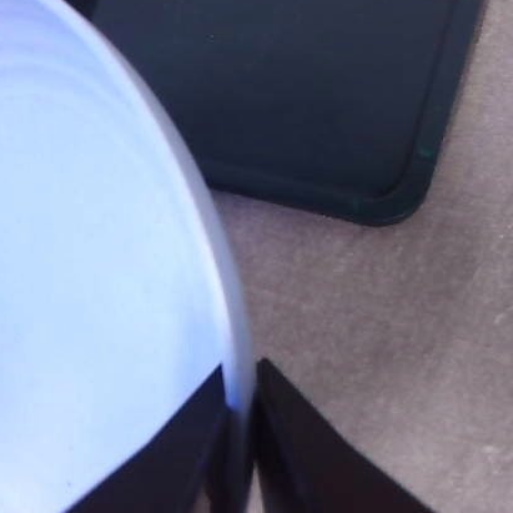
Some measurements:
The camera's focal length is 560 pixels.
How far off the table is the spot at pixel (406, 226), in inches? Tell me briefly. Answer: It's 0.0 inches up.
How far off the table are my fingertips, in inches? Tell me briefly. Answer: I'd estimate 5.7 inches.
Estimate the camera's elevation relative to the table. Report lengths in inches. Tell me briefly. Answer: It's 10.5 inches up.
